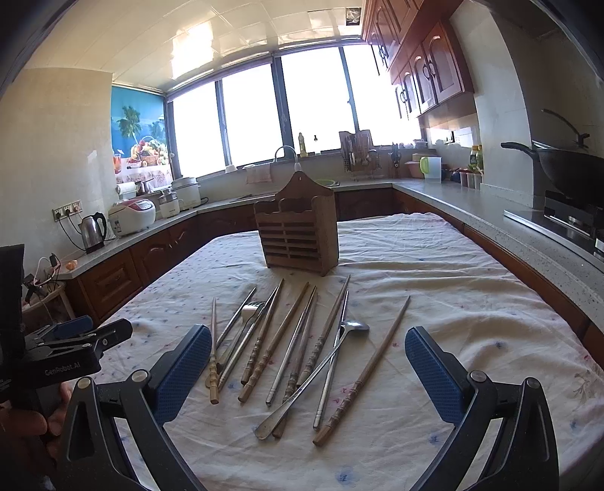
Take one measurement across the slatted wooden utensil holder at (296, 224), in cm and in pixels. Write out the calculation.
Physical size ~ 15.6 cm
Edges: (257, 228), (336, 220)
Apparent size = sqrt((336 - 257)**2 + (228 - 220)**2) = 79 px
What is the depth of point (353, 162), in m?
1.665
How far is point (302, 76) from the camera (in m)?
1.751
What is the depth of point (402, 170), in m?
1.654
